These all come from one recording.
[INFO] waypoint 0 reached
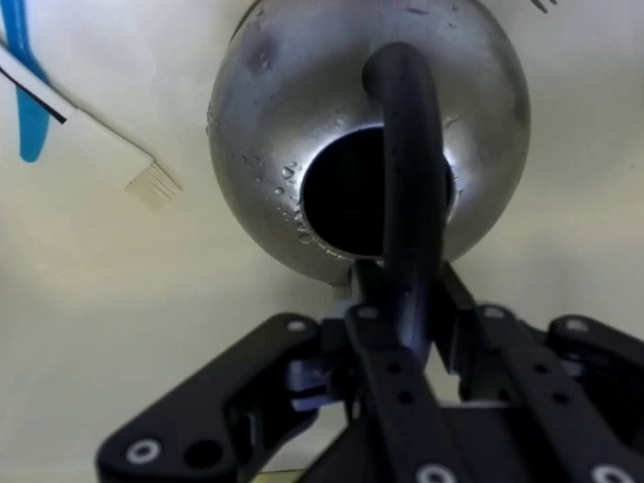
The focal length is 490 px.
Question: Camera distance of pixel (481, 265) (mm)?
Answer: roughly 399 millimeters

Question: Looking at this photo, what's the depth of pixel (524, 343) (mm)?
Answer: roughly 112 millimeters

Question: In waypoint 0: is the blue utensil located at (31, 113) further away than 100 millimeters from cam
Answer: yes

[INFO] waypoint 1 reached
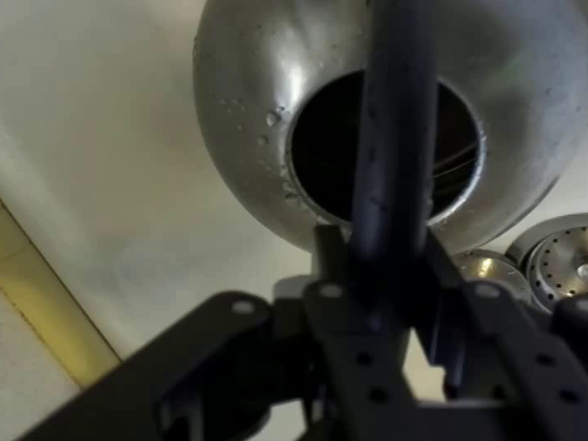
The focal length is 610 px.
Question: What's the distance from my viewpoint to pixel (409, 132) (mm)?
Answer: roughly 146 millimeters

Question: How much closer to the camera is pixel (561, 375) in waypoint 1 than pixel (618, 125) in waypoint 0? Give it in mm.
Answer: 257 millimeters

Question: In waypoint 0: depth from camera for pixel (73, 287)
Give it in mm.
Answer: roughly 416 millimeters

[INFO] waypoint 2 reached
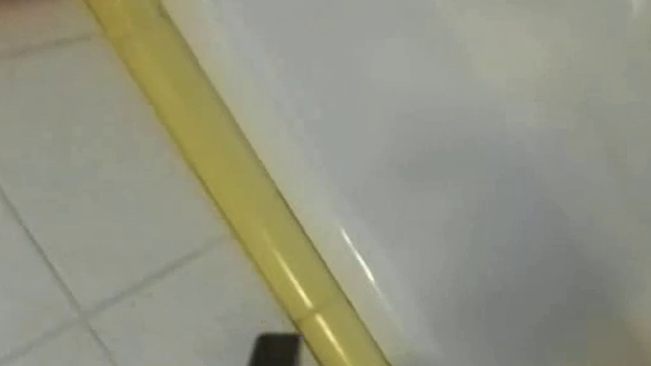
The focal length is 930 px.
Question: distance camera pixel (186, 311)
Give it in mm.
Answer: roughly 397 millimeters

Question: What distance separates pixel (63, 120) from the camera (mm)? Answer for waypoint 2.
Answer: roughly 401 millimeters

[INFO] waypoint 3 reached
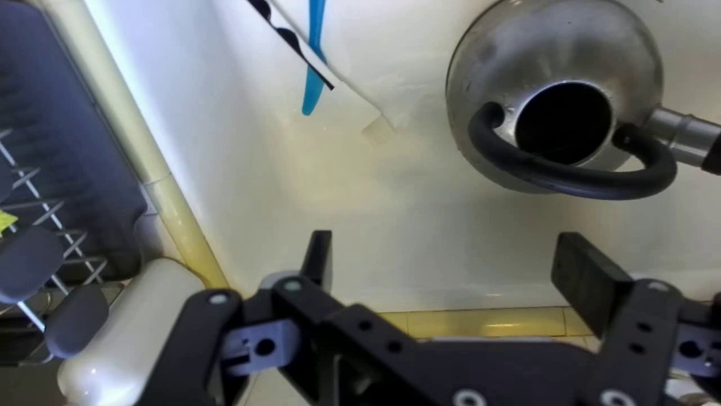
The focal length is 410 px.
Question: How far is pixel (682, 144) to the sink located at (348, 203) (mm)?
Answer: roughly 353 millimeters

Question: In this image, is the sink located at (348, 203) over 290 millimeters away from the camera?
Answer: yes

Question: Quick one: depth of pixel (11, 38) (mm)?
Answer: roughly 293 millimeters

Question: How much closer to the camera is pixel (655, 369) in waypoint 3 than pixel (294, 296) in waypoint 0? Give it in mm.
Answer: 325 millimeters

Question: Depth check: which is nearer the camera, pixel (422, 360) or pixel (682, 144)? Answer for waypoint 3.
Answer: pixel (422, 360)

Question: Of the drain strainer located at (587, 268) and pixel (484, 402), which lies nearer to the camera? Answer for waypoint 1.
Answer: pixel (484, 402)

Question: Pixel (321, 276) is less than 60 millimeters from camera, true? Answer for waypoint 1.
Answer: no

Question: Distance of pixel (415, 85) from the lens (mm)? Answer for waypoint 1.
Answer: roughly 148 millimeters

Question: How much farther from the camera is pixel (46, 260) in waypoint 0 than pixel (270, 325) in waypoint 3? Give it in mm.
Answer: 294 millimeters

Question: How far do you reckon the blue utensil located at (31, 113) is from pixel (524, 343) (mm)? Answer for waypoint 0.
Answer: roughly 349 millimeters

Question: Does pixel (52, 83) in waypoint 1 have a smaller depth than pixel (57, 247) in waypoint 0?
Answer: yes

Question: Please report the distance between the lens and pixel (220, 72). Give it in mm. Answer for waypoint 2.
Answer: roughly 438 millimeters

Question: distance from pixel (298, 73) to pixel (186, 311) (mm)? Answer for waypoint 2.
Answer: roughly 125 millimeters

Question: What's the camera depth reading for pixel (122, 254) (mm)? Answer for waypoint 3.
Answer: roughly 396 millimeters

